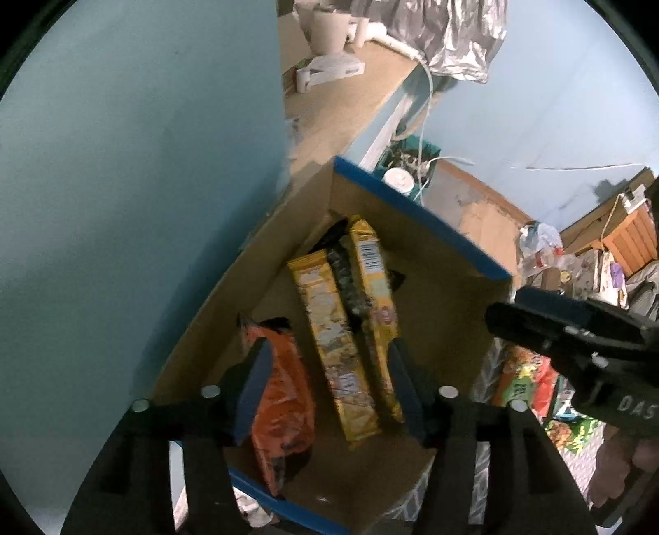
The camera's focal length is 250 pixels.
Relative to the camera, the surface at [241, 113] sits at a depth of 0.15 m.
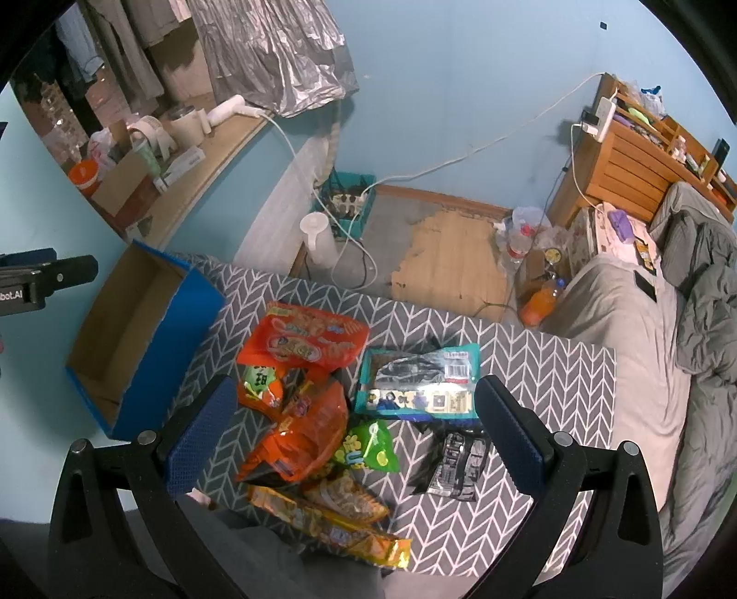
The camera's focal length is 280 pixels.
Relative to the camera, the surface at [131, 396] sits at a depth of 0.30 m.
